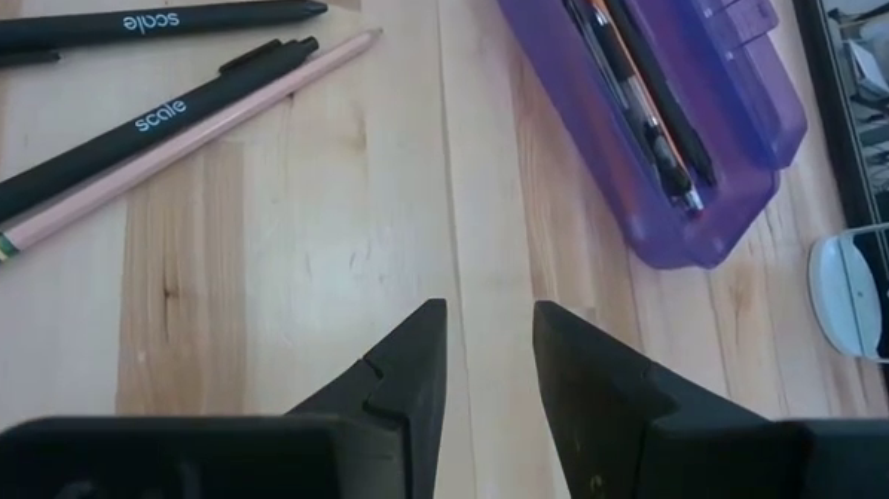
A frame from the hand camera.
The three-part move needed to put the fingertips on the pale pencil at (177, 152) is 10.8 centimeters to the left, 2.3 centimeters up and 7.7 centimeters forward.
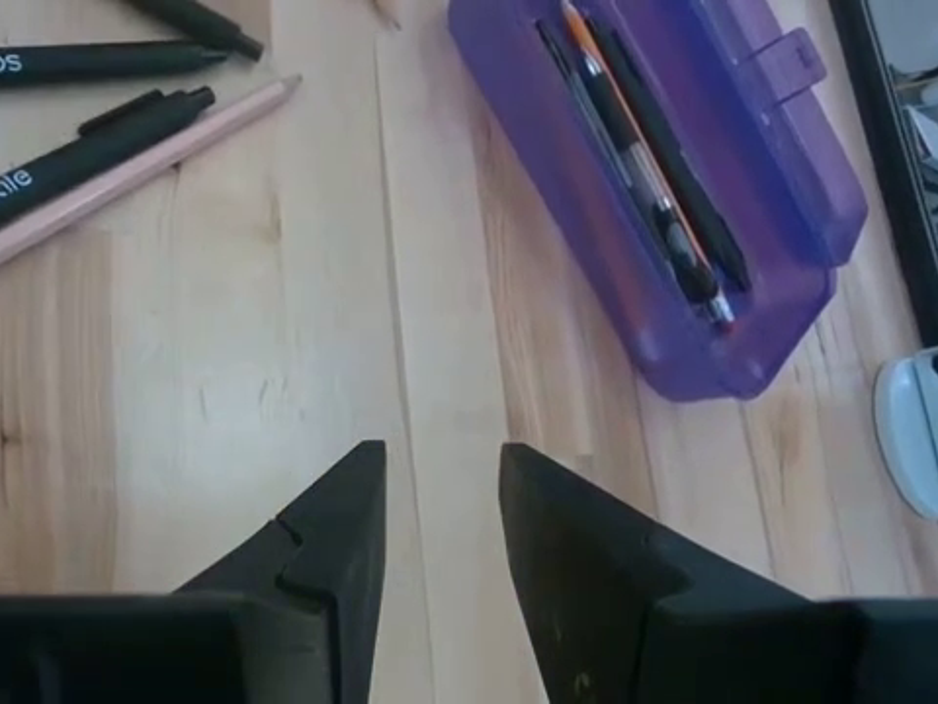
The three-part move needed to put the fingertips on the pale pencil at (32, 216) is 10.5 centimeters to the left, 3.2 centimeters up and 7.4 centimeters forward.
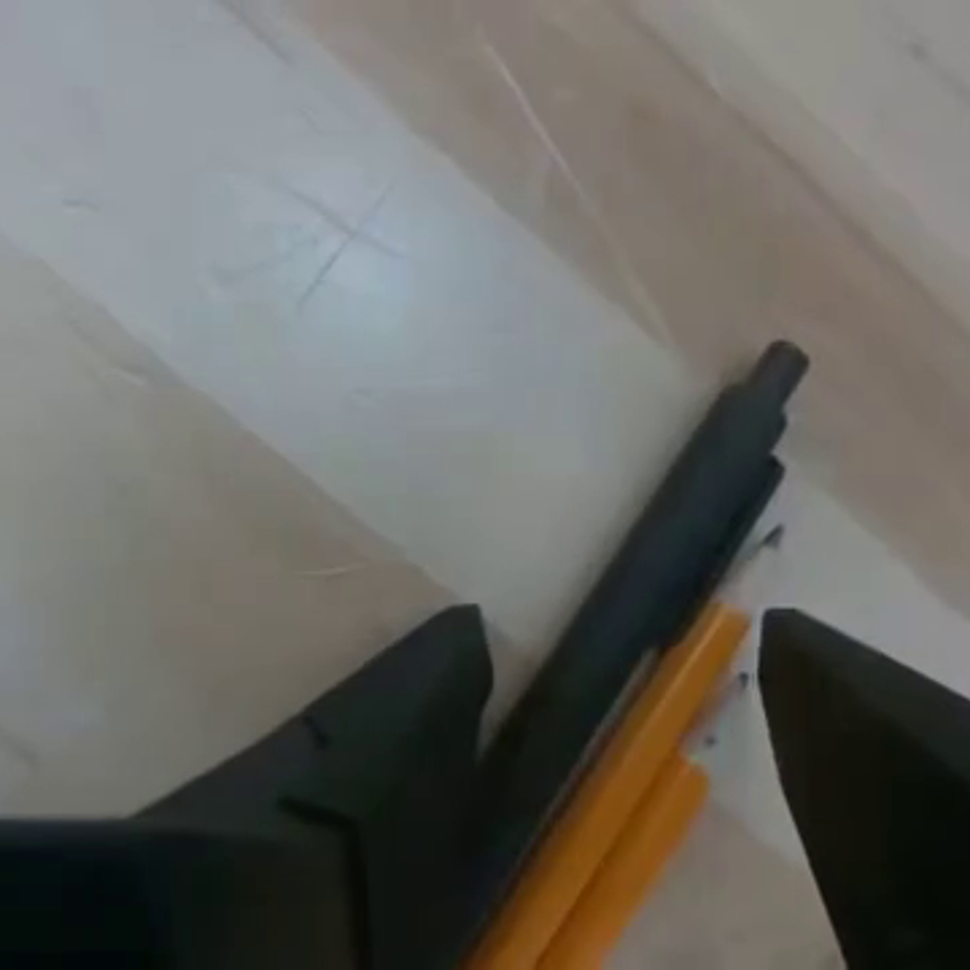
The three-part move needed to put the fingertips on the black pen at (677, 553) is 0.7 centimeters to the right, 0.9 centimeters up and 0.7 centimeters forward.
